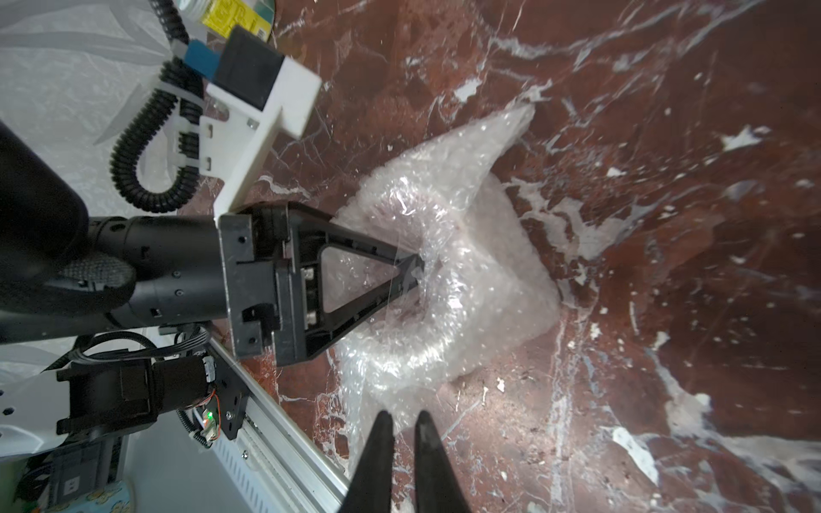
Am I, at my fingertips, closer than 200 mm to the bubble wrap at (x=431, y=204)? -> yes
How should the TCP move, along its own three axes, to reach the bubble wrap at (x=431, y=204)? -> right: 13 mm / up: 48 mm / forward: 70 mm
